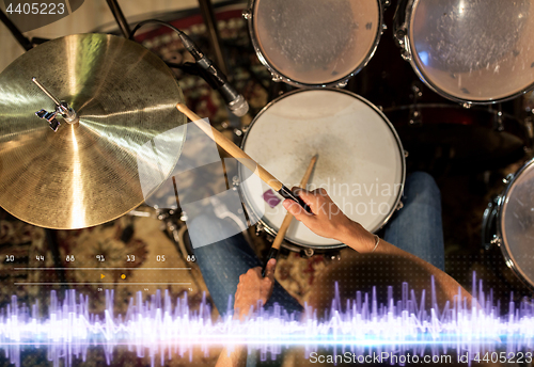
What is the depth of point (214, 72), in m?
0.93
